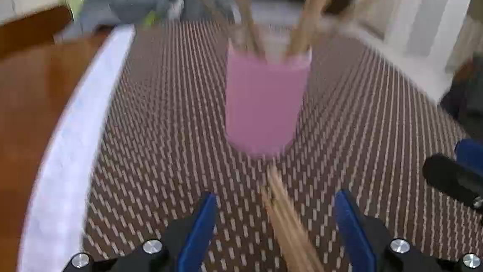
Prompt: In the robot's view, is the pink cup at x=263, y=93 wider than 4 in?
Response: No

Prompt: In the frame, is the pink cup at x=263, y=93 to the right or to the left of the dotted cloth at x=368, y=131?
Response: Left

Prompt: If the robot picked up the pink cup at x=263, y=93 and carried it to the dotted cloth at x=368, y=131, would that object end up farther from the camera or closer to it than where it started?
Response: Farther

